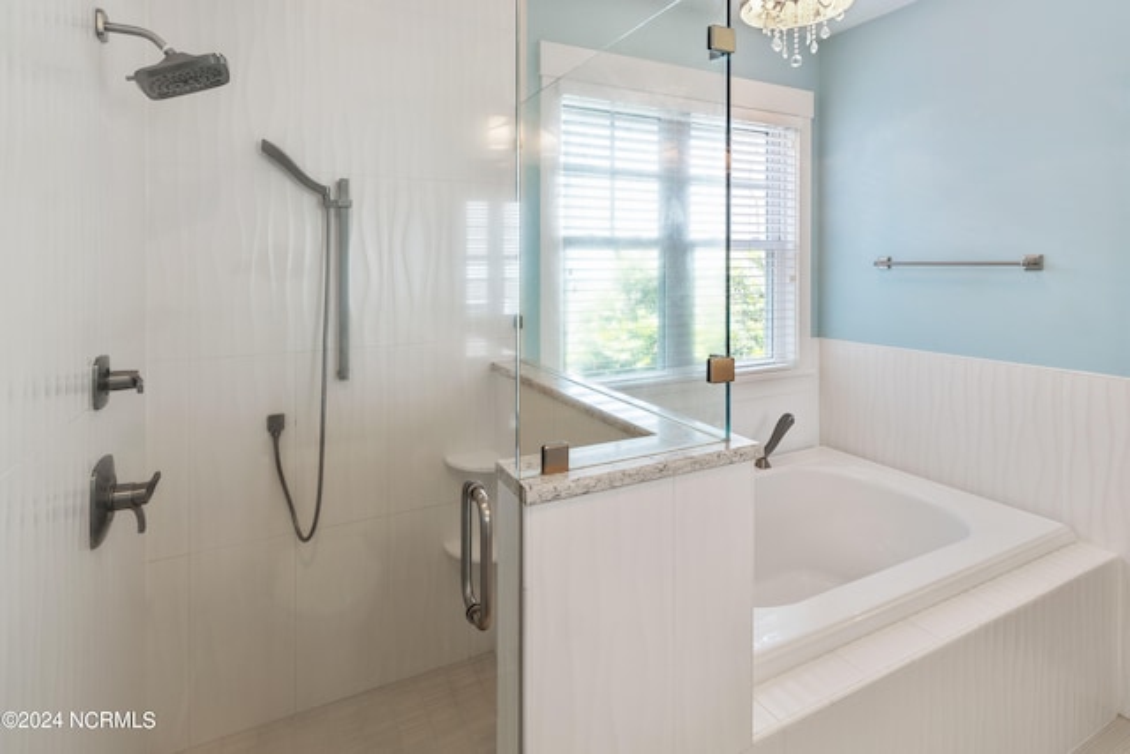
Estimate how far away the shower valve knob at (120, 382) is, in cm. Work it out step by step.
Endpoints: (100, 355), (100, 410)
Real size ≈ 10.4 cm
Size in pixels = 410 − 355 = 55 px
Focal length ≈ 580 px
Depth = focal length × real size / size in pixels = 580 × 10.4 / 55 = 109.7 cm
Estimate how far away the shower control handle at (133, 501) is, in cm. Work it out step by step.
Endpoints: (100, 458), (99, 546)
Real size ≈ 16.7 cm
Size in pixels = √((100 − 99)² + (546 − 458)²) = 88 px
Depth = focal length × real size / size in pixels = 580 × 16.7 / 88 = 110.1 cm
